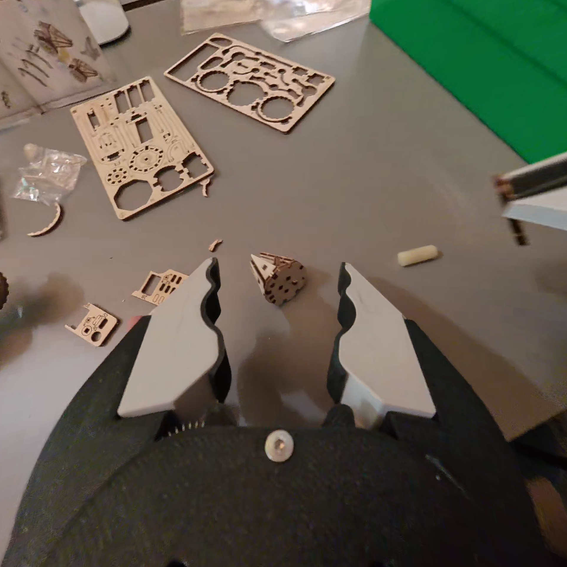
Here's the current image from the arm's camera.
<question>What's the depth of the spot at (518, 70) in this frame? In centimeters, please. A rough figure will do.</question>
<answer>Roughly 18 centimetres</answer>
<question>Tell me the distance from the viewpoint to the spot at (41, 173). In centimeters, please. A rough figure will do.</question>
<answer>Roughly 22 centimetres</answer>
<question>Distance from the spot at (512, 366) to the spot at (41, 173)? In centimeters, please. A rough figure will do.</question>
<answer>Roughly 40 centimetres</answer>
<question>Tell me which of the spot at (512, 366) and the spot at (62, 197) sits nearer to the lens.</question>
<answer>The spot at (512, 366)</answer>
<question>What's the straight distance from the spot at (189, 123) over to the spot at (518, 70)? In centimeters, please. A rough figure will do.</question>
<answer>Roughly 28 centimetres</answer>
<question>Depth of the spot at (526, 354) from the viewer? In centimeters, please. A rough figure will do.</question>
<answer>Roughly 15 centimetres</answer>
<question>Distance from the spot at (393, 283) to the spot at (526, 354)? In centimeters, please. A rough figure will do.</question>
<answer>Roughly 9 centimetres</answer>
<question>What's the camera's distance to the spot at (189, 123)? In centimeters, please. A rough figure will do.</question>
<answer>Roughly 24 centimetres</answer>
